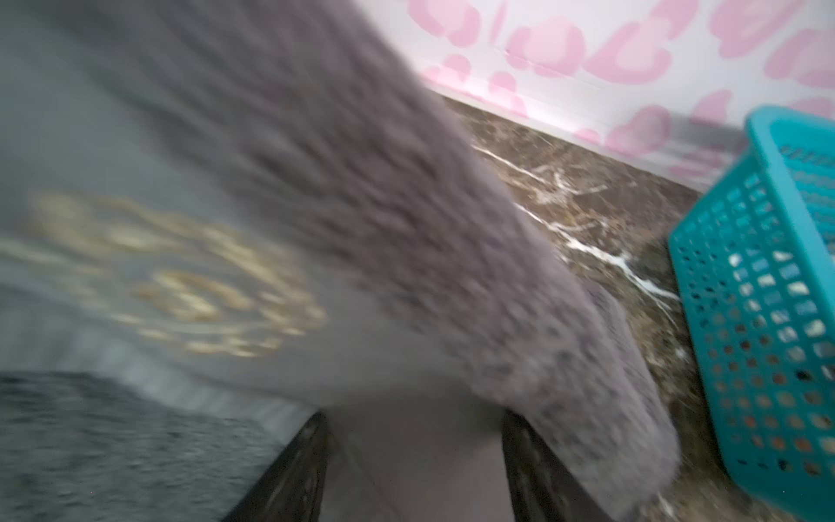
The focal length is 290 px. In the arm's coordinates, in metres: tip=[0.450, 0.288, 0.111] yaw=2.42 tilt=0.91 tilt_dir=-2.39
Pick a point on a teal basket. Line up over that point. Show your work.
Teal basket: pixel (752, 243)
Spot straight below the gripper: (389, 418)
Offset right in the image ≈ 0.237 m
Offset up in the image ≈ 0.100 m
Image right, in the arm's axes = (cos(yaw), sin(yaw)) = (cos(2.42), sin(2.42)) = (-0.751, 0.661)
Image up, in the arm's axes = (-sin(yaw), cos(yaw)) = (-0.661, -0.751)
Move = offset right · image right + offset up · image up = 0.237 · (-0.751, 0.661) + 0.100 · (-0.661, -0.751) = (-0.244, 0.082) m
Goal = tip + move = (0.450, 0.288) + (-0.244, 0.082) = (0.206, 0.370) m
Distance to move = √((-0.244)² + 0.082²) = 0.257 m
Lined up to begin with (within 0.02 m)? 0.257 ≥ 0.02, so no
